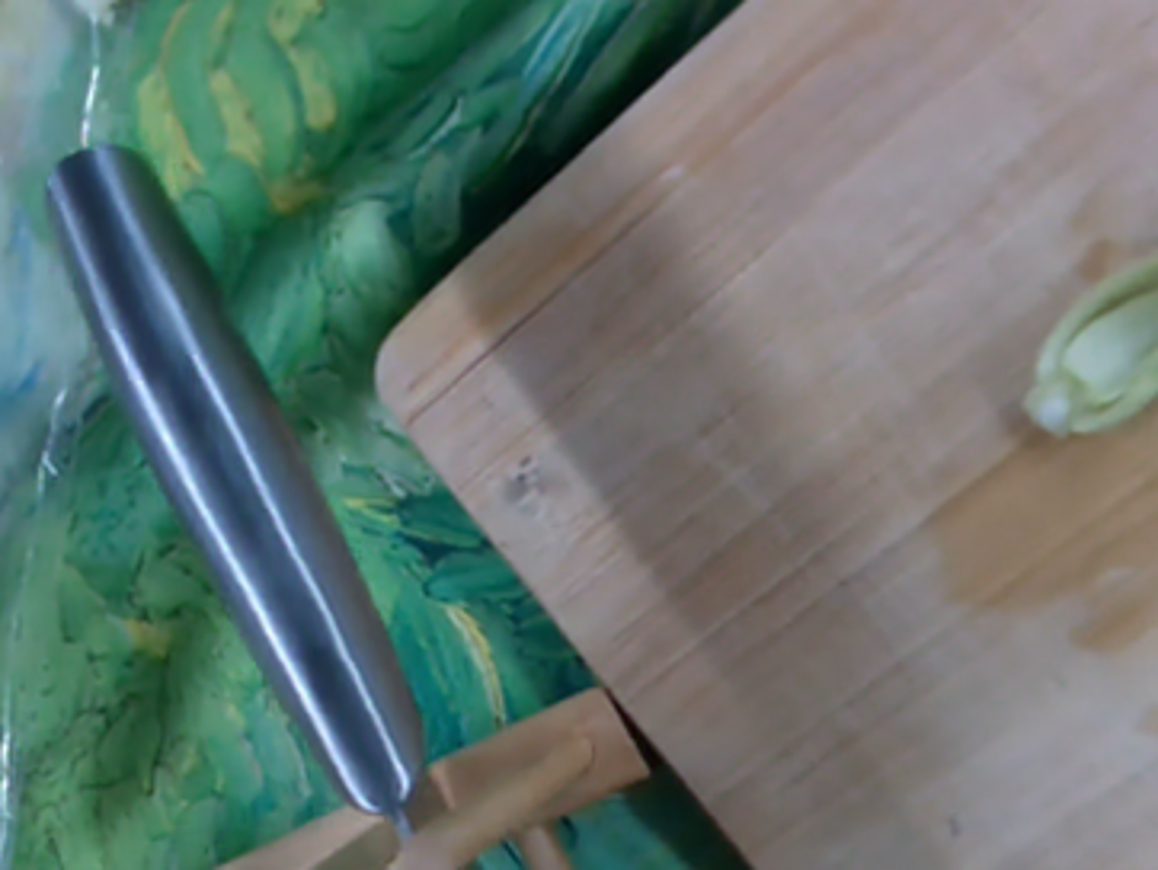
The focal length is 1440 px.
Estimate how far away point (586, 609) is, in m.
0.29
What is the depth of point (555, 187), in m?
0.28
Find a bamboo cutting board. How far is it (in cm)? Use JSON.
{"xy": [1114, 705], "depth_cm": 26.7}
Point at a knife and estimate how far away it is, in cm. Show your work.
Pixel: (225, 455)
Opposite edges: (184, 523), (304, 463)
Apparent size = √((304 - 184)² + (523 - 463)²) = 134 px
Actual size ≈ 2.0 cm
Depth = focal length × actual size / apparent size = 1440 × 2.0 / 134 = 21.5 cm
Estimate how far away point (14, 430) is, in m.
0.33
